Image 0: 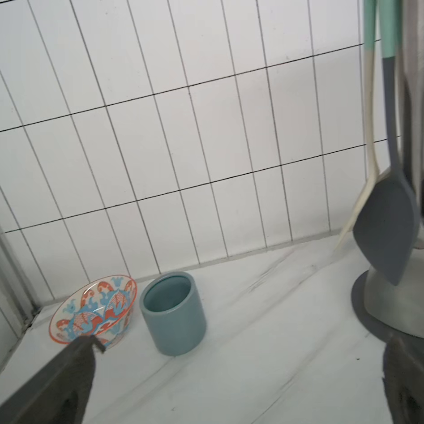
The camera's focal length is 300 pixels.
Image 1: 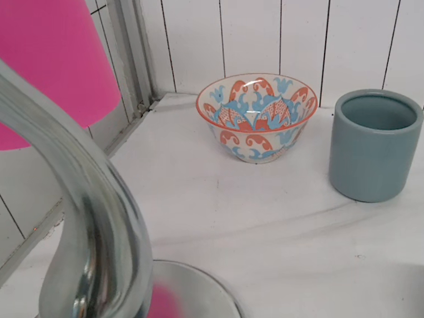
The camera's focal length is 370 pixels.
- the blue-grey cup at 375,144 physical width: 7 cm
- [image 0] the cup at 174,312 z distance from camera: 36 cm
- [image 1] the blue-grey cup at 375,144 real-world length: 10 cm
